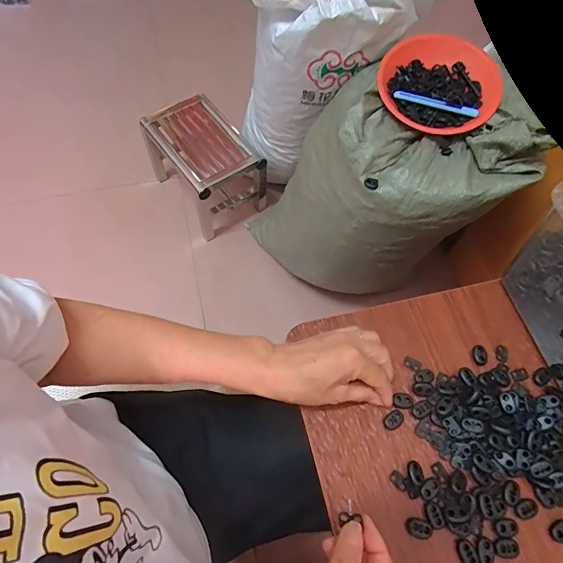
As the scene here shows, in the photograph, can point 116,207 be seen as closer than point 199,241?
No

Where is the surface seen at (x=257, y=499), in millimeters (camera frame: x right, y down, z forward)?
(-27, 248, 453)

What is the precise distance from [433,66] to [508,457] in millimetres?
619

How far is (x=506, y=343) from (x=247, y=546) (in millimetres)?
381

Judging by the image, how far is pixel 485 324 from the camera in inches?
18.04

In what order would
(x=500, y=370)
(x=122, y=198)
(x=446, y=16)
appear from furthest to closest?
1. (x=122, y=198)
2. (x=446, y=16)
3. (x=500, y=370)

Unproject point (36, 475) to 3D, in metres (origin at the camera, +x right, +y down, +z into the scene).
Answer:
(-0.141, 0.111, 0.231)

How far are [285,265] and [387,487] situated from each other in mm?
670

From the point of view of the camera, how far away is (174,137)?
3.727 feet

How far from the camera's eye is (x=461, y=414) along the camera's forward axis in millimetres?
391

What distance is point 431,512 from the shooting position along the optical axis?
1.189ft

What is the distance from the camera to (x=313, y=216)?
0.796m

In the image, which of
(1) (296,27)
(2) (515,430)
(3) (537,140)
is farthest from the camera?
(1) (296,27)

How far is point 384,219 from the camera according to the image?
2.122 ft

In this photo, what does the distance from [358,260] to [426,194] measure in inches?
8.20

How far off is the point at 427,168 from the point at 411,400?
373mm

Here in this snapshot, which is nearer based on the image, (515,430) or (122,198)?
(515,430)

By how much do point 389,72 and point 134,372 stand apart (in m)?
0.623

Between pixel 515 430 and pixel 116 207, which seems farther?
pixel 116 207

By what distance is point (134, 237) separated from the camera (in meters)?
1.383

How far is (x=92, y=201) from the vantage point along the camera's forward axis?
48.73 inches

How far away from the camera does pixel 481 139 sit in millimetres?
603

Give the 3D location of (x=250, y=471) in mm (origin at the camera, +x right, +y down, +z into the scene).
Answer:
(-35, 211, 443)
